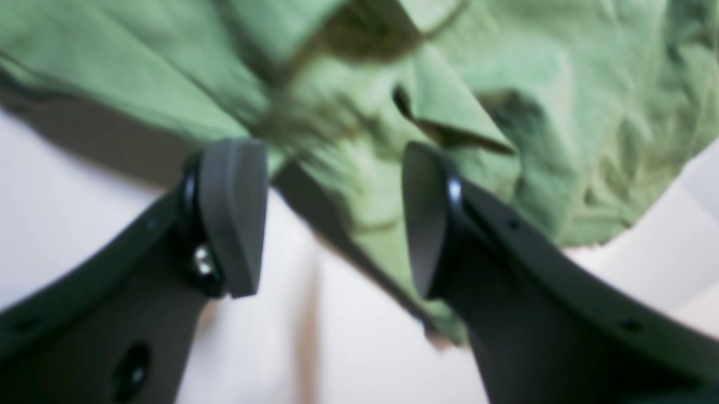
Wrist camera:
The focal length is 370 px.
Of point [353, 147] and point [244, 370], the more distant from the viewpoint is point [244, 370].
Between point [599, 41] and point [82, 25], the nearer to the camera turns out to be point [82, 25].
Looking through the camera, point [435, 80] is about 6.5 inches away.
